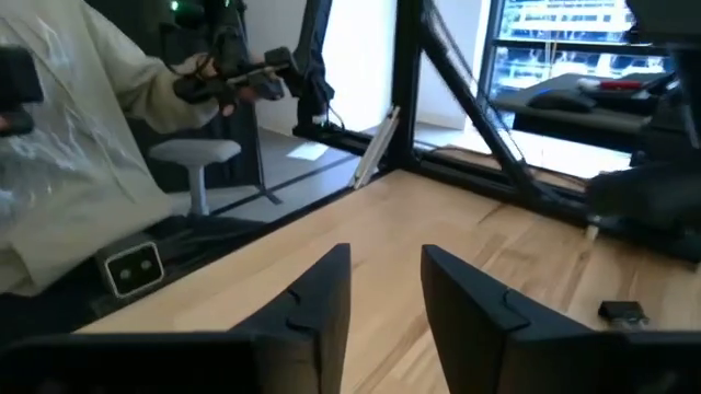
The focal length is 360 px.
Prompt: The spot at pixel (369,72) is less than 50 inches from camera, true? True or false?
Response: false

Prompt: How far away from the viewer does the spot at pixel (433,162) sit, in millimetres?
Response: 622 millimetres

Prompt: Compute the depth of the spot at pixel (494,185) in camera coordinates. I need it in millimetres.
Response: 535 millimetres

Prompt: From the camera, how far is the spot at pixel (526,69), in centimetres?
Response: 329.2 centimetres

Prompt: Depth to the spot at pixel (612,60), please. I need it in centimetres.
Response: 286.5 centimetres

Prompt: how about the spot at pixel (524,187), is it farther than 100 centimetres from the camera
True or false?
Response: false

